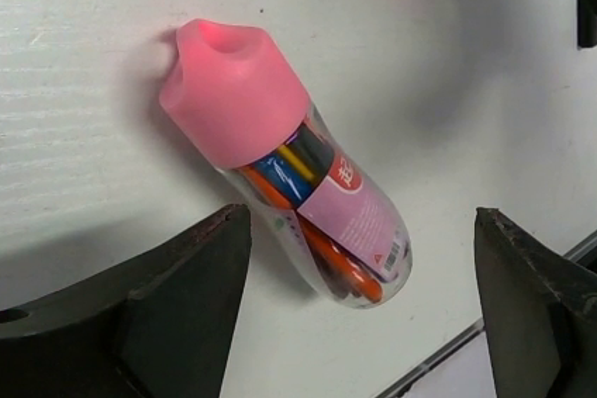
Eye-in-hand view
Width of the pink cap please.
4.7 cm

What's the distance to the pink cap from the camera position?
16.8 cm

